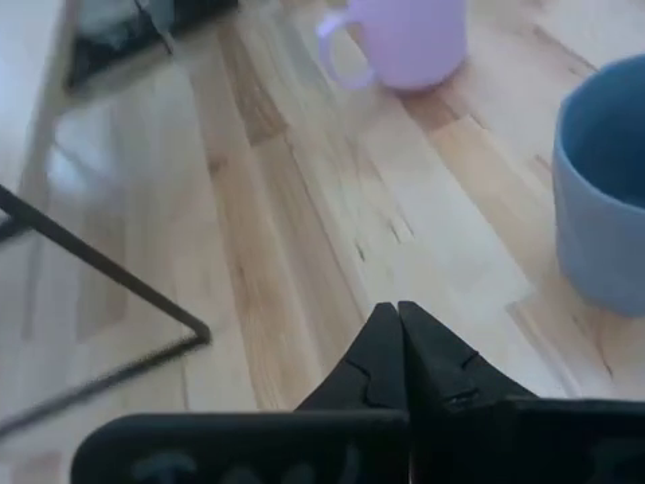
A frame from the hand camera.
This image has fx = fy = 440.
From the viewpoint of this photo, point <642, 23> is 31 centimeters away.
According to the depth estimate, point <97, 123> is 52 centimeters from the camera.
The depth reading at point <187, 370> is 29 centimeters.
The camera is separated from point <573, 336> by 22 centimeters.
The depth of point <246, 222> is 35 centimeters.
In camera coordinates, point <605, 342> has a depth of 21 centimeters.
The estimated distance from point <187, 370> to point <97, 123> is 37 centimeters.
